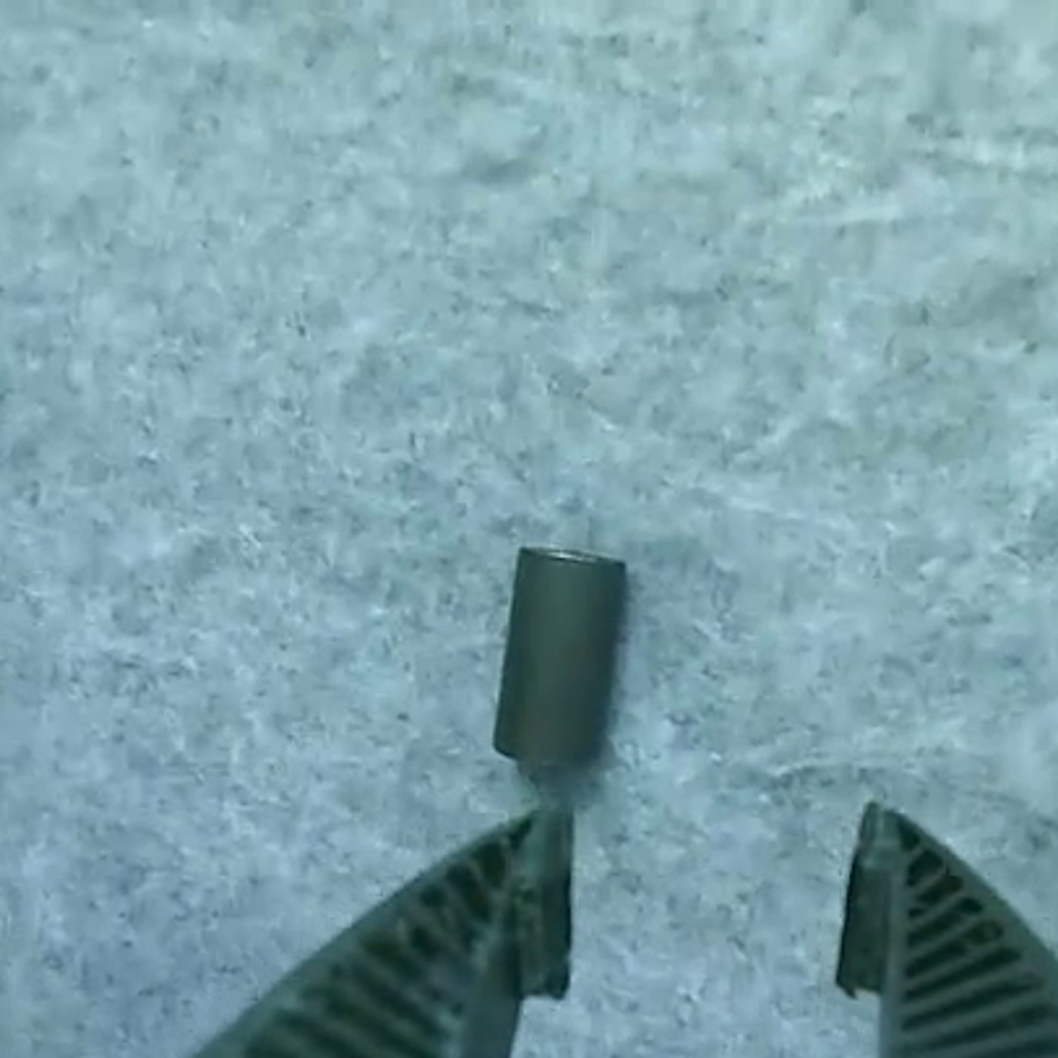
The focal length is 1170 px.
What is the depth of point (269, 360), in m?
0.22
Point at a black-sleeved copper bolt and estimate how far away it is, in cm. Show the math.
Location: (566, 592)
Edges: (546, 767), (575, 550)
Apparent span = √((575 − 546)² + (767 − 550)²) = 219 px
True span ≈ 3.5 cm
Distance from the camera = focal length × true span / apparent span = 1170 × 3.5 / 219 = 18.7 cm
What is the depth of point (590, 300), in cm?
19.8
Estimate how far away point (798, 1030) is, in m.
0.19
